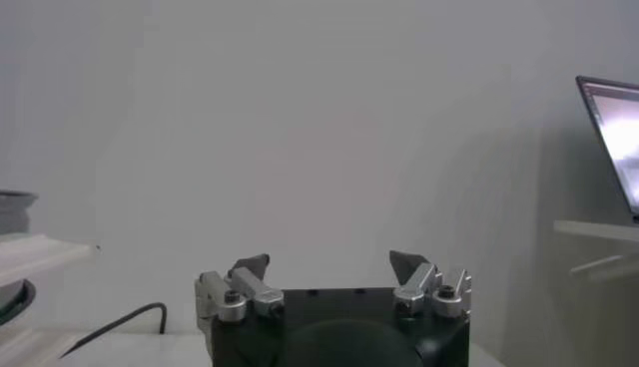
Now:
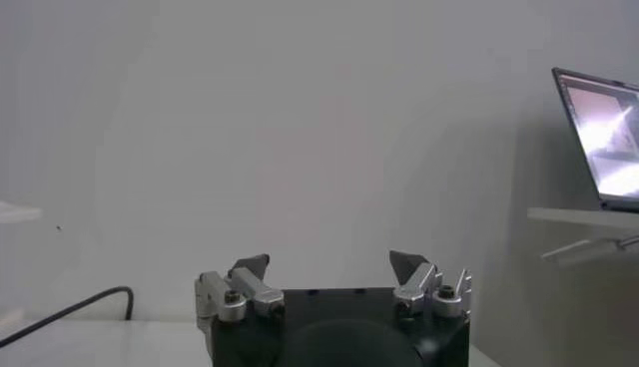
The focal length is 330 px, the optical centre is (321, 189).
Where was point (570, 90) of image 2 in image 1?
[596, 98]
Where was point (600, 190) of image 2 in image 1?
[632, 203]
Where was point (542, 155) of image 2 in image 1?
[568, 165]
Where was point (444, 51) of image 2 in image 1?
[463, 64]
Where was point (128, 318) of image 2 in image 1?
[161, 332]
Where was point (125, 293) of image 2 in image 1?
[159, 309]
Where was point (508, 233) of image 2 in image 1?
[534, 246]
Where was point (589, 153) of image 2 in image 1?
[618, 163]
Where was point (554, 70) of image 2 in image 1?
[578, 78]
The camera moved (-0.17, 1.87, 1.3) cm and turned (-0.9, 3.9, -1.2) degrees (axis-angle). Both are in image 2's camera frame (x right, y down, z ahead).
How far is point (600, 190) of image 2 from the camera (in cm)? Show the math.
Match in image 1: (632, 203)
Lens distortion: small
Without the rotation = (632, 203) rotated by (0.9, -3.9, 1.2) degrees = (592, 203)
Shift in y = 203 - 190 = 13 px
Pixels from centre = 203 - 189 = 14 px
Depth = (focal length * move down - pixels from centre * move ahead) / shift = (330 * 1.87 - 14 * 1.3) / 13 = (617.1 - 18.2) / 13 = 598.9 / 13 = 46.1 cm
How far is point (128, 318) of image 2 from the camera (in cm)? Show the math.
Match in image 1: (161, 332)
Lens distortion: small
Without the rotation = (161, 332) rotated by (0.9, -3.9, 1.2) degrees = (130, 327)
Shift in y = 327 - 318 = 9 px, too small to triangulate
Depth ≈ 47.8 cm
